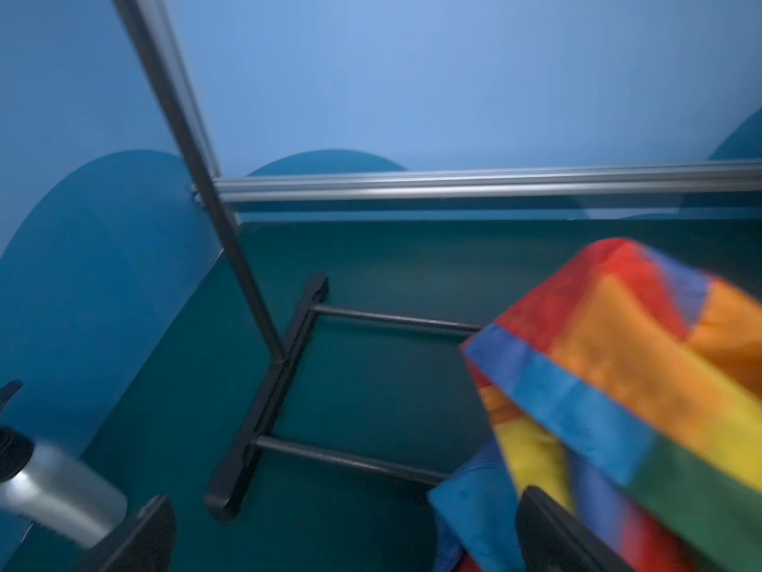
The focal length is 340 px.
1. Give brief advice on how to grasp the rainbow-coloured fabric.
pinch a raised fold and lift gently
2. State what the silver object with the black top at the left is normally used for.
holding drinks
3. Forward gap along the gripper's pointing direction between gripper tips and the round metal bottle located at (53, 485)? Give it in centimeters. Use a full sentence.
The fingertips would come level with the round metal bottle located at (53, 485) after a forward move of 11.0cm.
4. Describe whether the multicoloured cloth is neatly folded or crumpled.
The multicoloured cloth is crumpled and loosely bunched up.
